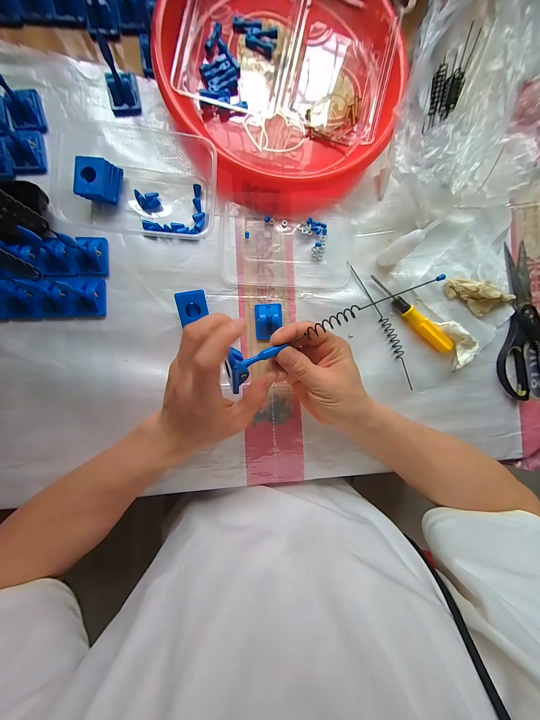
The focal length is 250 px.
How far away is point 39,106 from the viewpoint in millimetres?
294

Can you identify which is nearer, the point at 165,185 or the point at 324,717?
the point at 324,717

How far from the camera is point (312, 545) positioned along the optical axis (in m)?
0.227

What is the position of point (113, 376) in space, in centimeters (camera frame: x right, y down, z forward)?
(-18.6, 2.0, 29.6)

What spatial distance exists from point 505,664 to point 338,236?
15.77 inches

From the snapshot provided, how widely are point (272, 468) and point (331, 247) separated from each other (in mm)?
298

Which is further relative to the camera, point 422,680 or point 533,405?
point 533,405

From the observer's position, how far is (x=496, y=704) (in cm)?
14.7

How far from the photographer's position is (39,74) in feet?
0.974

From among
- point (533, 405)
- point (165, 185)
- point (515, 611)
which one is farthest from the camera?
point (533, 405)

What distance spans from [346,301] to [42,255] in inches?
14.45

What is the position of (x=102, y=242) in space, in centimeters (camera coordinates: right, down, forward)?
(-20.1, -14.1, 29.7)

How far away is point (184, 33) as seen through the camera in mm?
278

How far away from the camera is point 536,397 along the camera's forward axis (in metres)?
0.366

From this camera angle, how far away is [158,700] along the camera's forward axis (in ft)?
0.476

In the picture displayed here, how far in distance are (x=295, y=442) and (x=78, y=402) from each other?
26.4cm

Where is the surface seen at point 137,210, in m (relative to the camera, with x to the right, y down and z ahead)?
(-0.164, -0.185, 0.307)

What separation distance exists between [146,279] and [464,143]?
45.1cm

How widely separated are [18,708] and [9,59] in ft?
1.986

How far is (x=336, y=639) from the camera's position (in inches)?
6.35

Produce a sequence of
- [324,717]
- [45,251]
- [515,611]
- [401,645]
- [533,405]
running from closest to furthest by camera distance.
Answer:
[324,717] → [401,645] → [515,611] → [45,251] → [533,405]

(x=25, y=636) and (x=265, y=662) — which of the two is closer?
(x=265, y=662)

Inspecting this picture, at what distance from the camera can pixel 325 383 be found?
0.231 metres
